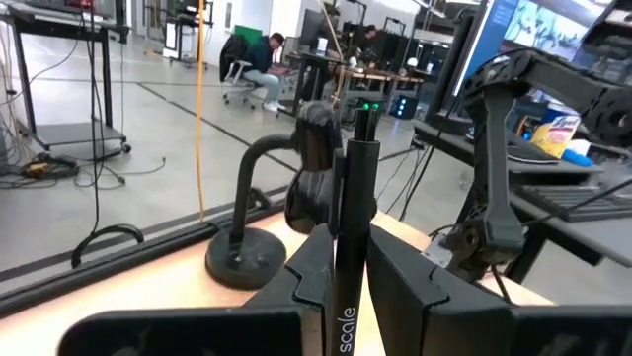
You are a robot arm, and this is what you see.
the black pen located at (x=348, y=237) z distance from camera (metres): 0.1
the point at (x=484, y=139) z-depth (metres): 0.5
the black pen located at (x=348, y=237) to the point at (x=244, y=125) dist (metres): 4.1
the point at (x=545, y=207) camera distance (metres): 0.8
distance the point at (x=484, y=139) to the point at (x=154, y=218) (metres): 2.0
